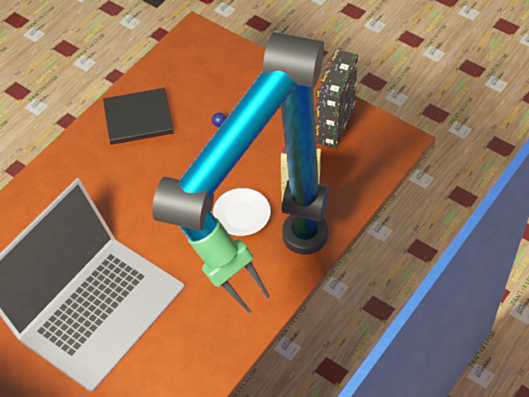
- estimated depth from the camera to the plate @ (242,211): 2.6 m
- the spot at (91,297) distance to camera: 2.4 m
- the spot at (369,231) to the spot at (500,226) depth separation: 1.1 m
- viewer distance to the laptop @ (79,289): 2.4 m
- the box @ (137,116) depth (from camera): 2.7 m
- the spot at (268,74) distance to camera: 1.8 m
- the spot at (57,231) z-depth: 2.4 m
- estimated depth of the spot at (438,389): 2.9 m
